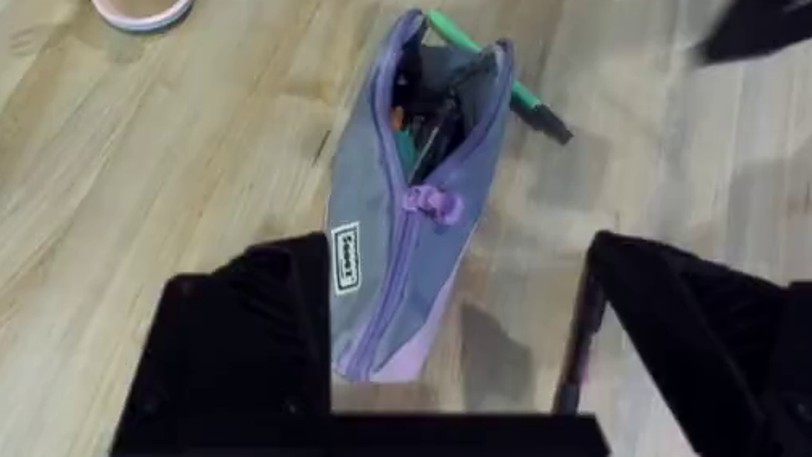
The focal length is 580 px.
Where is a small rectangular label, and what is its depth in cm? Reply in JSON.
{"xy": [348, 232], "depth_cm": 33.7}
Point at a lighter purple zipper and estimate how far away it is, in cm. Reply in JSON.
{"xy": [404, 219], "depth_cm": 30.2}
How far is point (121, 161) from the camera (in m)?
0.413
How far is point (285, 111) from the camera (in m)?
0.431
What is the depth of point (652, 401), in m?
0.360
